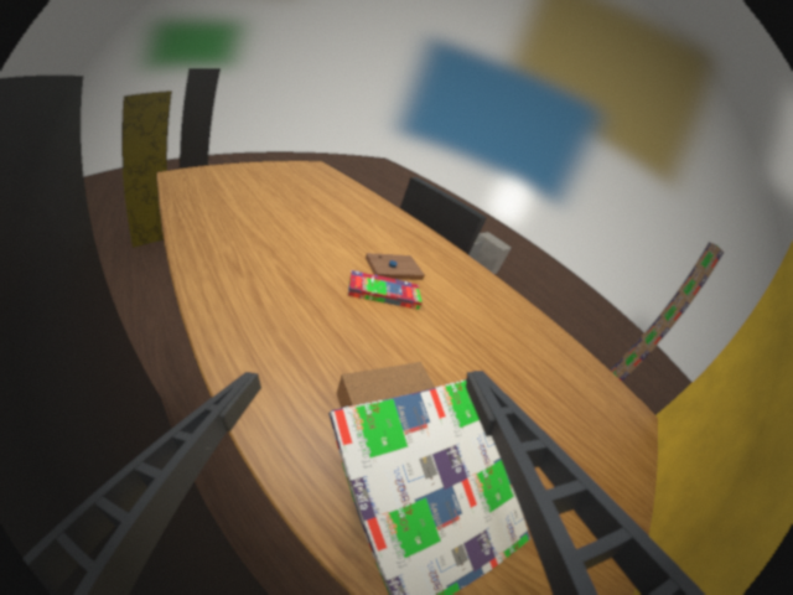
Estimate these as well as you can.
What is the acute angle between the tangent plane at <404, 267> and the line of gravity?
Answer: 89°
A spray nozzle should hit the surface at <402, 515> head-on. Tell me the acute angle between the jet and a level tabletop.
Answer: 74°
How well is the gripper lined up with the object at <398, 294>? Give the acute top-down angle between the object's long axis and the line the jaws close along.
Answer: 3°
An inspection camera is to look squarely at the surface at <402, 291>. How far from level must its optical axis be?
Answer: 89°
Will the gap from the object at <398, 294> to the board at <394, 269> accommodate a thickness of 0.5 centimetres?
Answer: yes
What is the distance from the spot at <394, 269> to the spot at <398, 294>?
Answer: 6.5 centimetres
